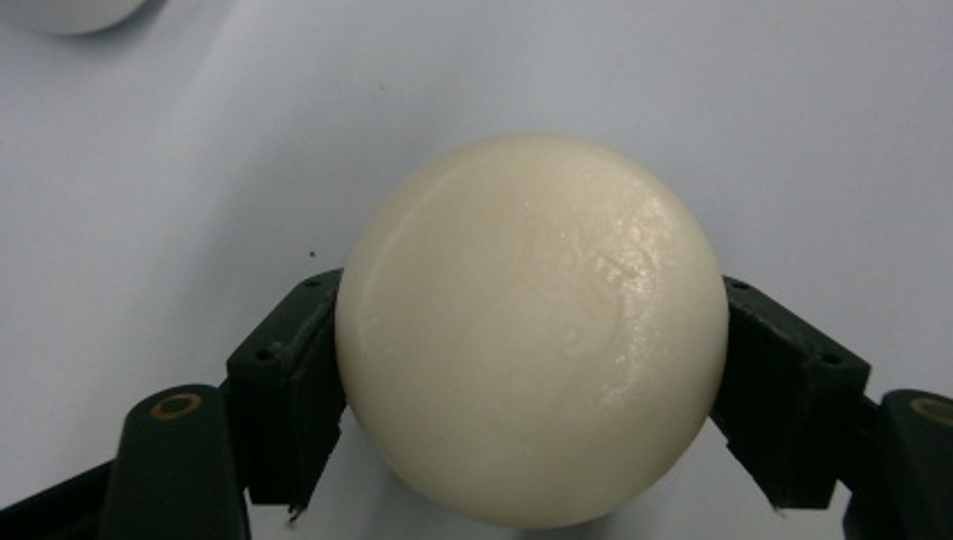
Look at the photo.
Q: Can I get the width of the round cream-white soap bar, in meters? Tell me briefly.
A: 0.061 m wide.
